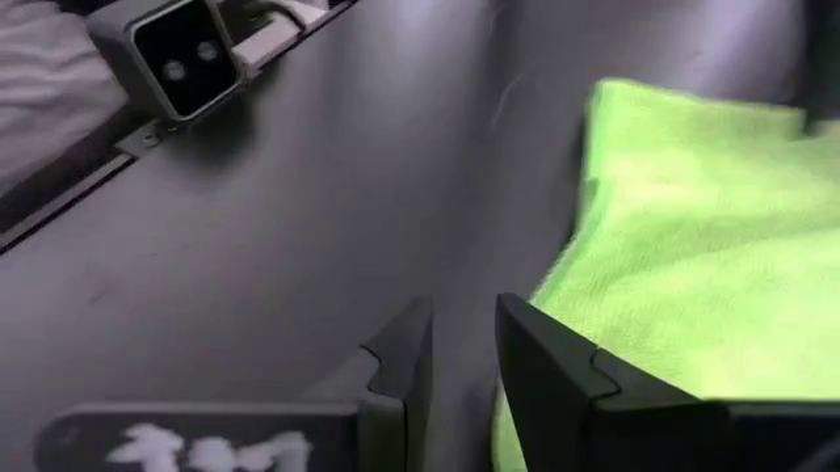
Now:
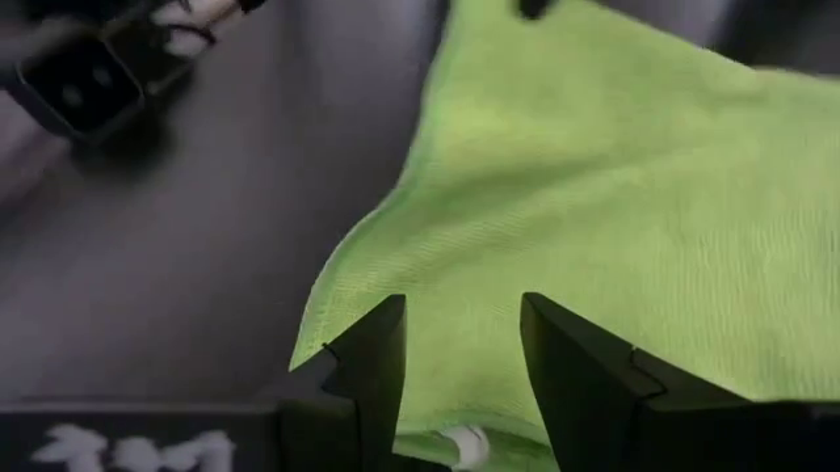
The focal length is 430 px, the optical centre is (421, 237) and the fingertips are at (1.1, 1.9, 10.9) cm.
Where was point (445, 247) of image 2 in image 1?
[636, 290]
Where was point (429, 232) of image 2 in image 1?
[617, 274]
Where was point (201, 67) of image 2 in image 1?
[288, 60]
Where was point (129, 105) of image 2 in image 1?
[228, 89]
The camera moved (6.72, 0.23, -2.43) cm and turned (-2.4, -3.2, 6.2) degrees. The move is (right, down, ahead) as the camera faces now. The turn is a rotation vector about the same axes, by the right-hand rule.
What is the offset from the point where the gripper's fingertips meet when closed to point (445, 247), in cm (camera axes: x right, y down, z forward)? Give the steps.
In image 1: (636, 290)
Lens distortion: small
Without the rotation = (636, 290) rotated by (2.4, 3.2, -6.2) degrees = (670, 248)
Disparity in x = 670 - 445 = 225 px
Pixels from centre = 670 - 421 = 249 px
Depth = (focal length · move right - pixels from centre · move ahead) / disparity = (430 · 6.72 - 249 · (-2.43)) / 225 = (2889.6 - (-605.07)) / 225 = 3494.67 / 225 = 15.5 cm
Right of the camera = (x - centre x) · depth / focal length = (445 - 421) · 15.5 / 430 = 0.9 cm
Down from the camera = (y - centre y) · depth / focal length = (247 - 237) · 15.5 / 430 = 0.4 cm
From the fingertips = (right, down, depth) - fingertips = (0.9, 0.4, 15.5) - (1.1, 1.9, 10.9) = (-0.2, -1.5, 4.6) cm
Between the fingers? no
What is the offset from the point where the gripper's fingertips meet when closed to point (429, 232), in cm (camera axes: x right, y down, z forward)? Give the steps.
In image 1: (617, 274)
Lens distortion: small
Without the rotation = (617, 274) rotated by (2.4, 3.2, -6.2) degrees = (648, 233)
Disparity in x = 648 - 429 = 219 px
Pixels from centre = 648 - 421 = 227 px
Depth = (focal length · move right - pixels from centre · move ahead) / disparity = (430 · 6.72 - 227 · (-2.43)) / 219 = (2889.6 - (-551.61)) / 219 = 3441.21 / 219 = 15.7 cm
Right of the camera = (x - centre x) · depth / focal length = (429 - 421) · 15.7 / 430 = 0.3 cm
Down from the camera = (y - centre y) · depth / focal length = (232 - 237) · 15.7 / 430 = -0.2 cm
From the fingertips = (right, down, depth) - fingertips = (0.3, -0.2, 15.7) - (1.1, 1.9, 10.9) = (-0.8, -2.1, 4.8) cm
Between the fingers? no
